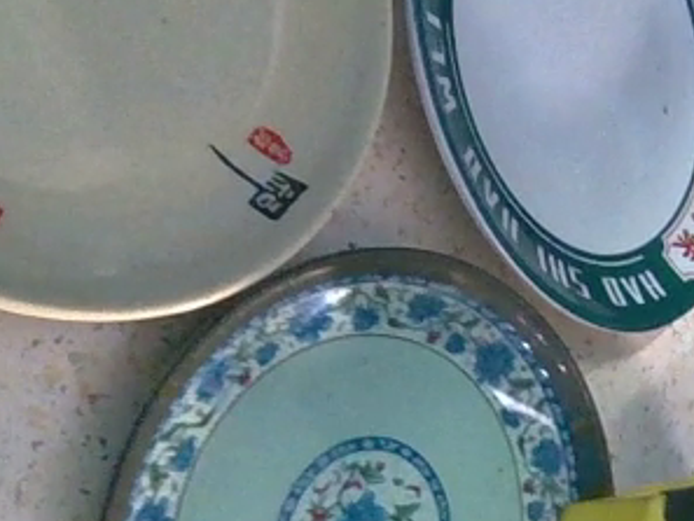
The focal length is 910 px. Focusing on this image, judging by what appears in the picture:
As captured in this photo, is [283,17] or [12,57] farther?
[283,17]

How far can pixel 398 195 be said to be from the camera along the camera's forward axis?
255 mm

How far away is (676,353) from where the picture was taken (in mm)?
331

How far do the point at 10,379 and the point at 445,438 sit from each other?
0.383 feet

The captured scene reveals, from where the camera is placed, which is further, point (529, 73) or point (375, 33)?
point (529, 73)

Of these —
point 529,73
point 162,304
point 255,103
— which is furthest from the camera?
point 529,73

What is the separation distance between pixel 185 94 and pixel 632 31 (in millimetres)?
180

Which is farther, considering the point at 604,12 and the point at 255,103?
the point at 604,12

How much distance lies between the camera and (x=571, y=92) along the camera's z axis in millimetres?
299

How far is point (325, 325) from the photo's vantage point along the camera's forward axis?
8.82 inches

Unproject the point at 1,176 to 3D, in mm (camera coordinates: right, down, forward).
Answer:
(-68, -16, 189)

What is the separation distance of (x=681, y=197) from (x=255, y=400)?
0.630 feet

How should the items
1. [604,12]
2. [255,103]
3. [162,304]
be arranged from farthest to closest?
[604,12] → [255,103] → [162,304]

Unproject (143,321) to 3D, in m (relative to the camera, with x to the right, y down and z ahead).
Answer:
(-0.044, 0.014, 0.205)

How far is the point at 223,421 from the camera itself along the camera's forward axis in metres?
0.207

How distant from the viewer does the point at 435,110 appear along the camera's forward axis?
0.240 meters

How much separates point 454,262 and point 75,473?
109 millimetres

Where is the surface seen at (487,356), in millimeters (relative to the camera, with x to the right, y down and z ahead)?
(40, 28, 258)

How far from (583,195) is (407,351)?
9.5 centimetres

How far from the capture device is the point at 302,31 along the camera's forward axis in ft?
0.779

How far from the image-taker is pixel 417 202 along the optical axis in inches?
10.21

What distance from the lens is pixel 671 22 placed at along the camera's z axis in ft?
1.100

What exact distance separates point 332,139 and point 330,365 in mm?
56
